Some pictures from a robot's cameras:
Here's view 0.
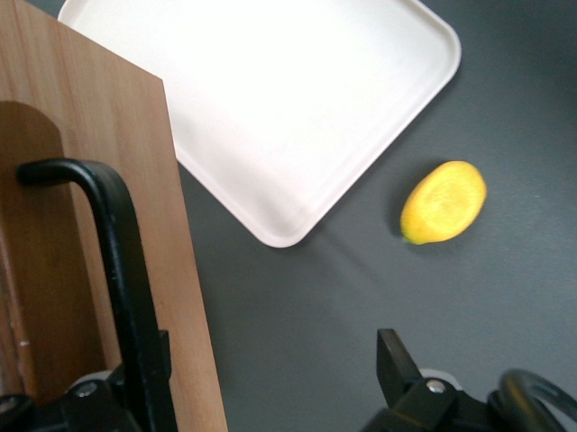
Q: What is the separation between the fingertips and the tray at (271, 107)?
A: about 0.268 metres
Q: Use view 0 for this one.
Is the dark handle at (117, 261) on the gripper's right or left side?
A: left
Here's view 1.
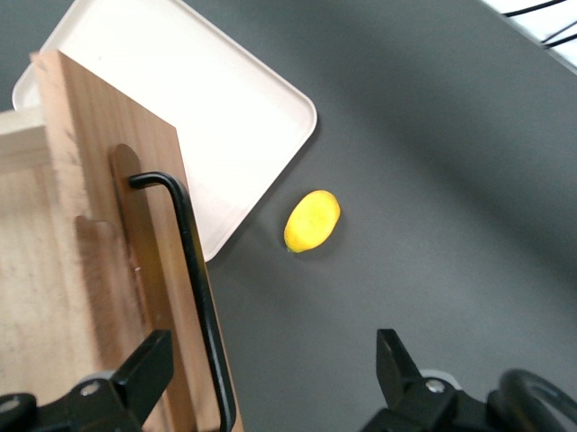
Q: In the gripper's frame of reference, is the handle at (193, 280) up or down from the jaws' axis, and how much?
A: up by 0.011 metres
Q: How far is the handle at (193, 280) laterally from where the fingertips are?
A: left by 0.047 metres
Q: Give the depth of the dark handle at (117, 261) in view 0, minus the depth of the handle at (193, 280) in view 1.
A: -0.091 metres
